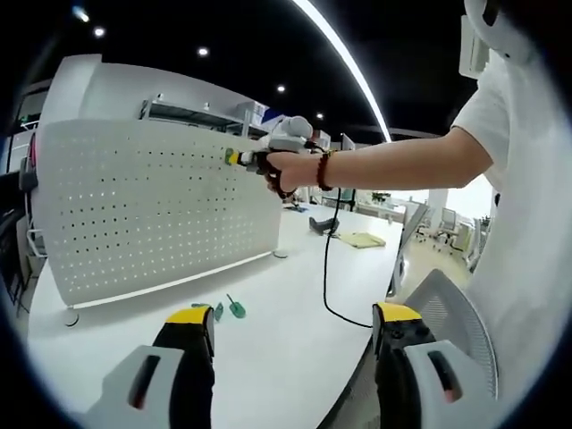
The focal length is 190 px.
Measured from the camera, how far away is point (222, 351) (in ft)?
0.787

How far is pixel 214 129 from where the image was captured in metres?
2.772

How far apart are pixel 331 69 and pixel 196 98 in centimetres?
223.5

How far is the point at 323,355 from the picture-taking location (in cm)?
26.1

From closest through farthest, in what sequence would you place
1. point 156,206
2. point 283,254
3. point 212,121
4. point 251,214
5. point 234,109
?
point 156,206, point 251,214, point 283,254, point 212,121, point 234,109

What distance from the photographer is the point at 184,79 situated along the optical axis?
1.980 m

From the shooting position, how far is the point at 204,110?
6.502 feet

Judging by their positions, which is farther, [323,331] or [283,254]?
[283,254]

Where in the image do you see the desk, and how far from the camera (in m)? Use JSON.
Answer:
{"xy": [268, 331], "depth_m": 0.310}

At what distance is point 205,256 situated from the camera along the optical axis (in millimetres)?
453

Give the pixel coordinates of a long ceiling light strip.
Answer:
(344,56)

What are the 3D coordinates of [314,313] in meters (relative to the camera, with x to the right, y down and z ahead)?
(0.052, 0.208, 0.378)

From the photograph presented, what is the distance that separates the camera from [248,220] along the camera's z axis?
555 millimetres

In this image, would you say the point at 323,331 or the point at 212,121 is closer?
the point at 323,331

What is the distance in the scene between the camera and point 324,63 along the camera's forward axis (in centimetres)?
217.4

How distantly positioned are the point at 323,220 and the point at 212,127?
2580mm

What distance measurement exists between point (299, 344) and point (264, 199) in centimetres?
43.1

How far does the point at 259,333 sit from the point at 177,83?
127.29 inches

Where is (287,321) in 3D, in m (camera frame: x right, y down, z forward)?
(-0.007, 0.208, 0.346)
